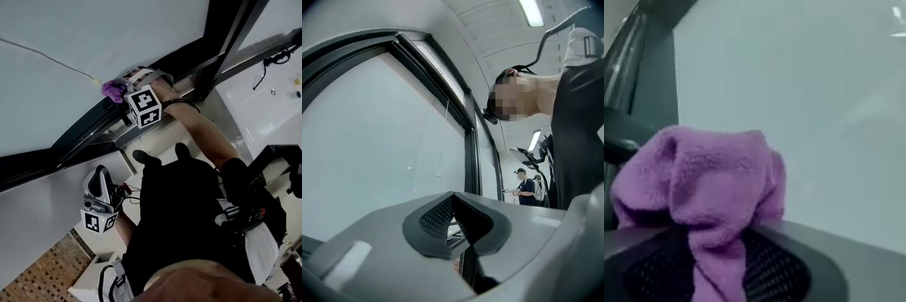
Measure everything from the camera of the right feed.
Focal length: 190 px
estimated depth of the spot at pixel <769, 271>: 8 cm
estimated depth of the spot at pixel <636, 215>: 9 cm
estimated depth of the spot at pixel <757, 250>: 9 cm
estimated depth of the spot at pixel <779, 265>: 8 cm
